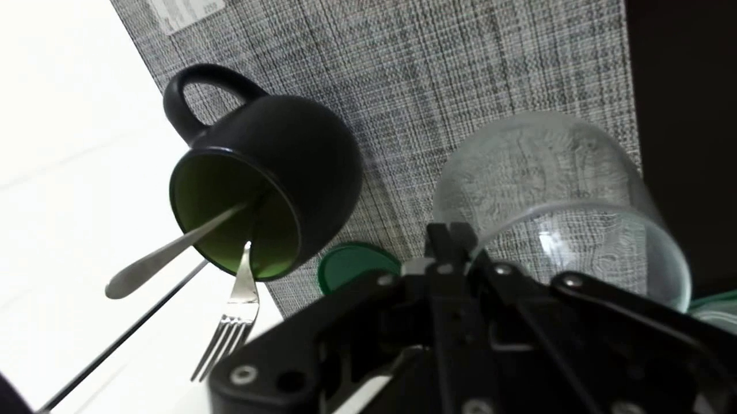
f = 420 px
To fit around the black mug, the fingers should spread 103 mm.
Seen from the camera, the grey woven placemat lies at a depth of 273 mm.
Looking at the round green lid and the metal fork, the one further back is the round green lid.
The camera depth at the black mug is 228 mm.
